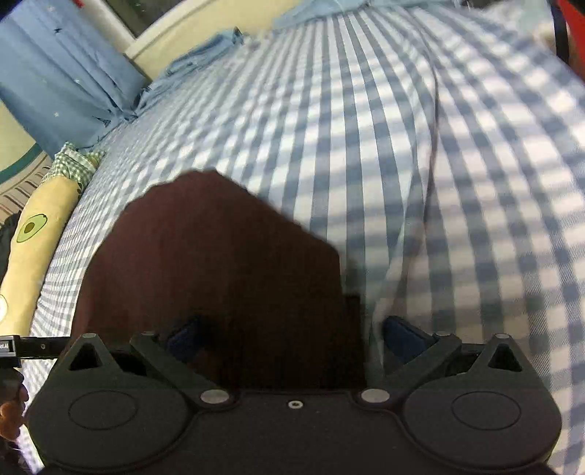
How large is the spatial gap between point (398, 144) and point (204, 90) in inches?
23.07

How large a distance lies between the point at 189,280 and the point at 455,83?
1.066 feet

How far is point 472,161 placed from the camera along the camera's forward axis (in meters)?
0.175

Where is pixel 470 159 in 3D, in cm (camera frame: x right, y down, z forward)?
(13.8, -7.4, 17.7)

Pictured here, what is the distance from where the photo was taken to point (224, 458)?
37 mm

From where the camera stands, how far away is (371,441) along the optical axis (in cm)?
4.1

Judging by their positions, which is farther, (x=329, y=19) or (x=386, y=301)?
(x=329, y=19)

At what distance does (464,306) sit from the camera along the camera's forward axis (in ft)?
0.443

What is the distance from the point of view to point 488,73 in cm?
20.6

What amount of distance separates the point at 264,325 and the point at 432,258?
0.110 metres

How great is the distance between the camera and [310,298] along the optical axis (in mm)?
135

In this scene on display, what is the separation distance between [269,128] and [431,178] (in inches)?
8.56

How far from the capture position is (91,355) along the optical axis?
7.0 cm

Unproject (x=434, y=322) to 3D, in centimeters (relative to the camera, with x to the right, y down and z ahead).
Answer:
(8.0, 4.0, 14.0)

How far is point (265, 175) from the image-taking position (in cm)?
27.1

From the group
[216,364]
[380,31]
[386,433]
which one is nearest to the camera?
[386,433]

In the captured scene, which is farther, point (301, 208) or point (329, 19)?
point (329, 19)
